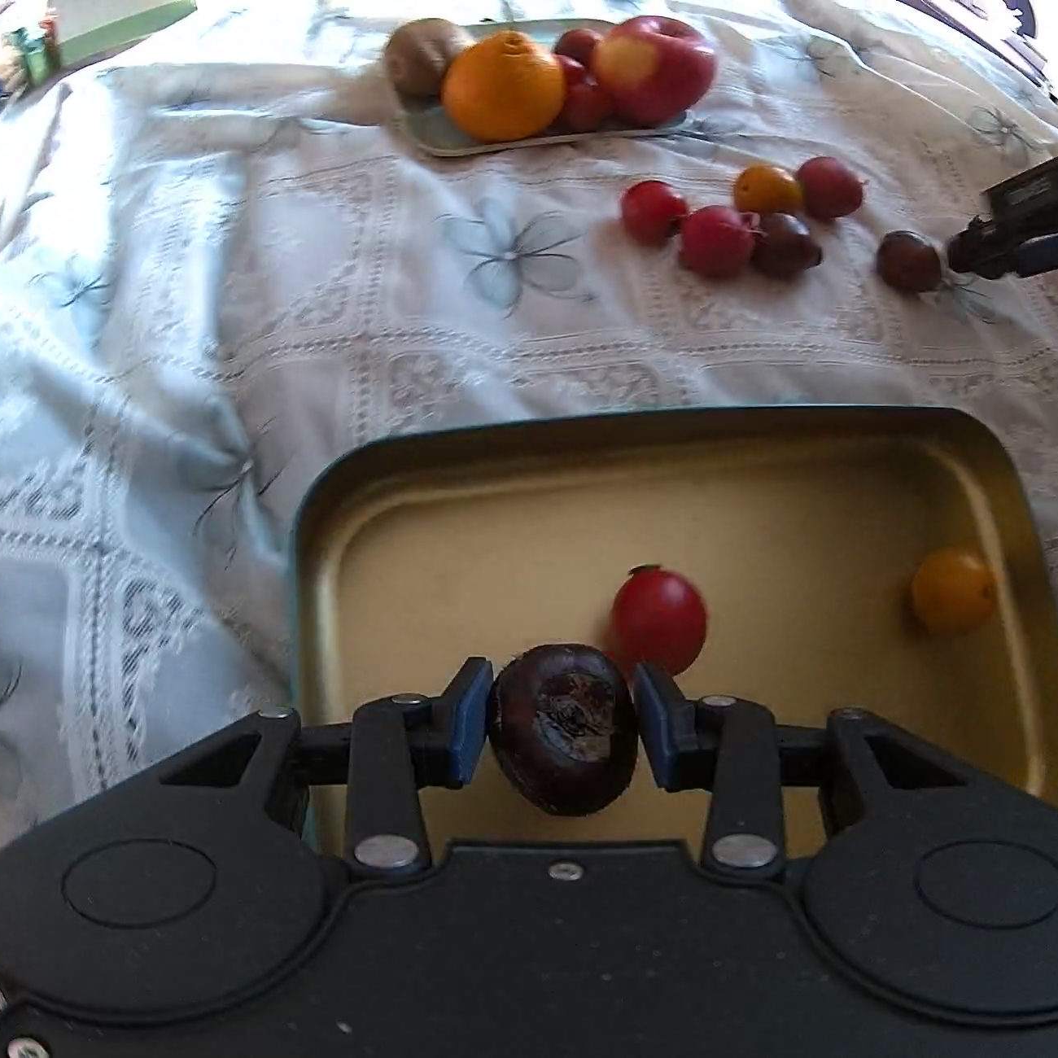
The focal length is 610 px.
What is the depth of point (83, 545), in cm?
16.2
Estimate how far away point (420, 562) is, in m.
0.218
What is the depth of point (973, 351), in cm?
28.6
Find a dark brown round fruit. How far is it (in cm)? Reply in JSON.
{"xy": [562, 736], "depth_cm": 12.8}
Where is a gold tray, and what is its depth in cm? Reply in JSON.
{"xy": [416, 538], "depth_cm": 22.0}
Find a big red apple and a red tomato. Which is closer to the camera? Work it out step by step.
Big red apple: at (657, 68), depth ≈ 27.8 cm
Red tomato: at (659, 620), depth ≈ 19.1 cm
Compare the depths: 19.1 < 27.8
Closer to the camera: red tomato
